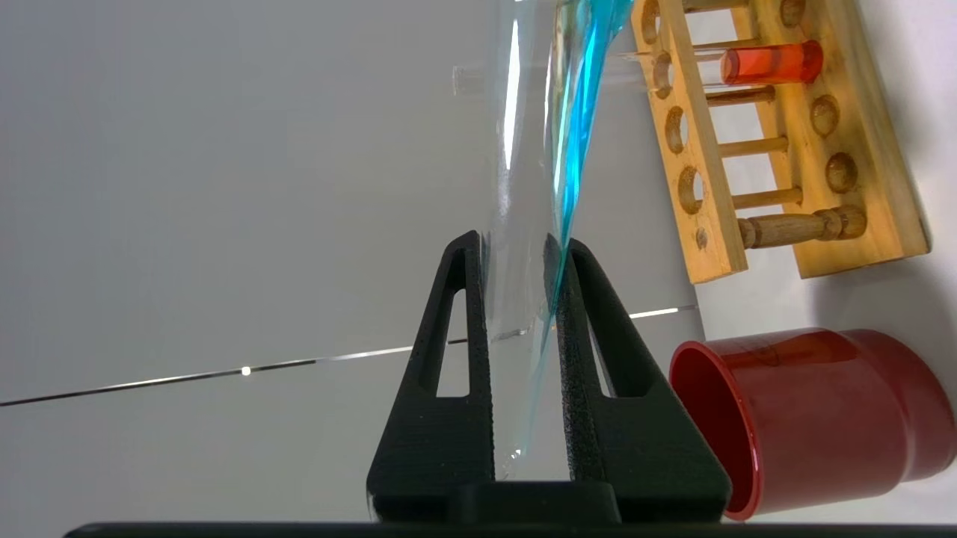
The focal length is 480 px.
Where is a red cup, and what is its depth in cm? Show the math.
Position in the image: (812, 418)
Edges: (799, 329), (831, 502)
Apparent size = √((831 - 799)² + (502 - 329)²) = 176 px
True size ≈ 7.6 cm
Distance = focal length · true size / apparent size = 480 · 7.6 / 176 = 20.7 cm
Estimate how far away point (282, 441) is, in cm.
41.5
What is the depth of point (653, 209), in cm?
43.9
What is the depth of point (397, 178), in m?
0.446
